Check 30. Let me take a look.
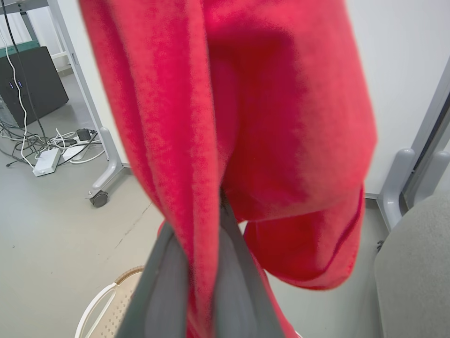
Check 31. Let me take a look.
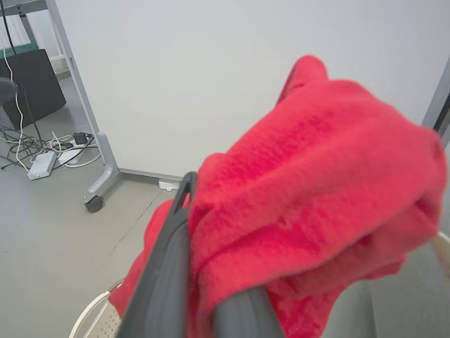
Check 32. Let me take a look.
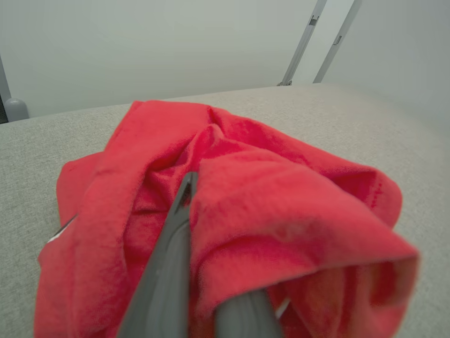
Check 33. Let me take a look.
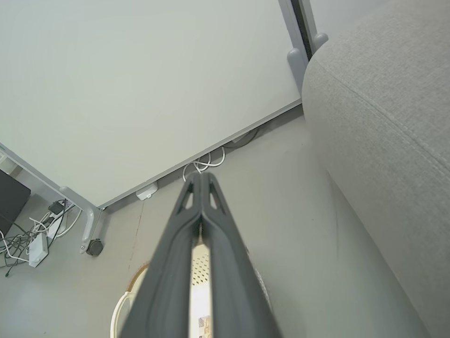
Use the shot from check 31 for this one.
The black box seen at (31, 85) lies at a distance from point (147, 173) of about 57.9 inches.
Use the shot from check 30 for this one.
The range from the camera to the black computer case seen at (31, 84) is 60.4 inches.
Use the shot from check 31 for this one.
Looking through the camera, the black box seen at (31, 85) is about 60.6 inches away.
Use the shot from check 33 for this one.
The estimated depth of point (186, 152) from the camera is 33.1 inches.
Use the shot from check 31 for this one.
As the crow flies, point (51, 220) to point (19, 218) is 5.9 inches.
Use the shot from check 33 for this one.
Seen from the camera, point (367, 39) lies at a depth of 12.9 inches.
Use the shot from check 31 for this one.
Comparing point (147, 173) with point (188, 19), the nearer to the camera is point (188, 19).
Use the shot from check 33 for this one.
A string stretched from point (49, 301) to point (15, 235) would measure 36.7 inches.
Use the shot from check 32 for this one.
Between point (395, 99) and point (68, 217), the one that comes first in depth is point (68, 217).
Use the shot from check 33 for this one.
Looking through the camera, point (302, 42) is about 26.5 inches away.
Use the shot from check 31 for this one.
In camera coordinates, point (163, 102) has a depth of 27.1 inches.
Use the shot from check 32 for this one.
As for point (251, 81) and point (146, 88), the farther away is point (251, 81).
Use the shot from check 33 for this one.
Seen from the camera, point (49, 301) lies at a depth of 32.0 inches.
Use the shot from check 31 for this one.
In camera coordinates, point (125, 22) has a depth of 22.7 inches.
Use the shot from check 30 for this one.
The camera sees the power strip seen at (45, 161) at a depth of 42.0 inches.
